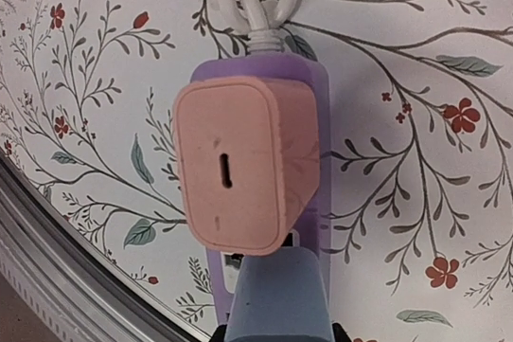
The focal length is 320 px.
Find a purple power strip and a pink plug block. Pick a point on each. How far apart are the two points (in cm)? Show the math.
Purple power strip: at (285, 65), depth: about 10.1 cm
Pink plug block: at (245, 129), depth: about 7.0 cm
Offset in the image plane: about 2.7 cm
Depth offset = 10.1 - 7.0 = 3.1 cm
Distance = sqrt(offset in the image plane^2 + depth offset^2) = sqrt(2.7^2 + 3.1^2) = 4.1 cm
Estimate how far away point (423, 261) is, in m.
0.137
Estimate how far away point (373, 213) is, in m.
0.139
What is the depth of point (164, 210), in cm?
17.3
